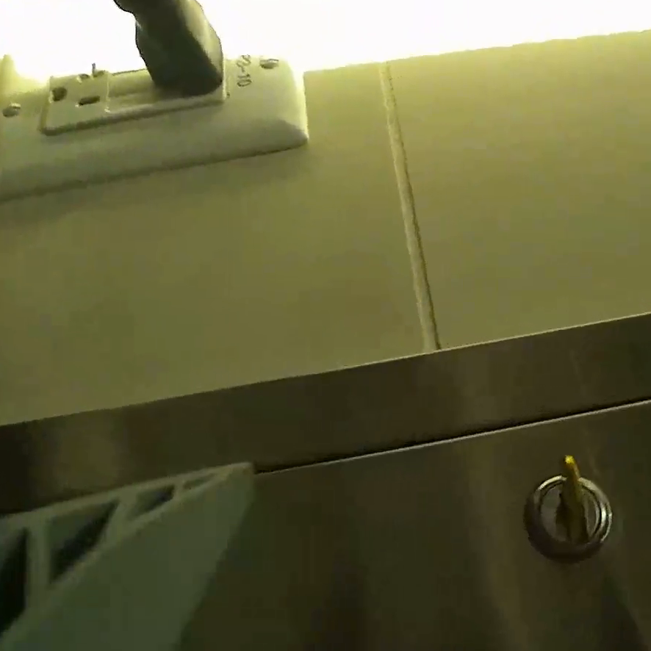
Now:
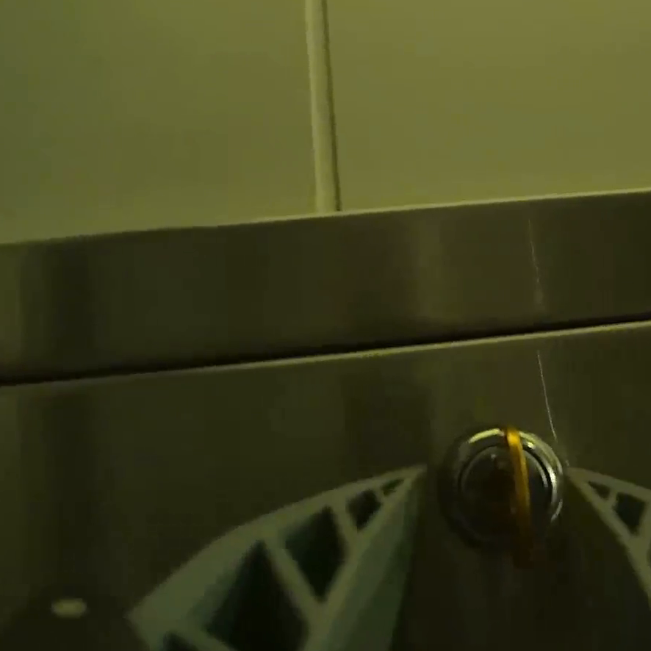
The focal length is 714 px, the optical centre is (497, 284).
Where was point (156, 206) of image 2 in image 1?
[317, 358]
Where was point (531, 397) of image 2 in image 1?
[585, 455]
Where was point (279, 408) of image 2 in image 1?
[411, 481]
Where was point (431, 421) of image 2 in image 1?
[515, 479]
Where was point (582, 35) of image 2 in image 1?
[593, 217]
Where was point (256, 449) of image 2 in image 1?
[397, 511]
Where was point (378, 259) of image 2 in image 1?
[470, 375]
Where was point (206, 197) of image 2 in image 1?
[350, 350]
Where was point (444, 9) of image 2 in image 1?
[497, 213]
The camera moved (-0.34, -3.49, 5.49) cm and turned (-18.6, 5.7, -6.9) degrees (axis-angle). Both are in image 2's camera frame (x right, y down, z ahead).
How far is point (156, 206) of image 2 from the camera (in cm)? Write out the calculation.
In image 1: (317, 358)
Lens distortion: too large to triangulate
Depth by eye ≈ 13.3 cm
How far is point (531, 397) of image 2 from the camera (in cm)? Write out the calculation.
In image 1: (585, 455)
Lens distortion: small
Without the rotation = (585, 455) rotated by (18.6, -5.7, 6.9) degrees = (505, 225)
Shift in y = 225 - 397 = -172 px
Pixels from centre = 225 - 284 = -59 px
Depth = (focal length · move down - pixels from centre · move ahead) / shift = (714 · (-3.49) - (-59) · 5.49) / (-172) = (-2491.86 - (-323.91)) / (-172) = -2167.95 / (-172) = 12.6 cm
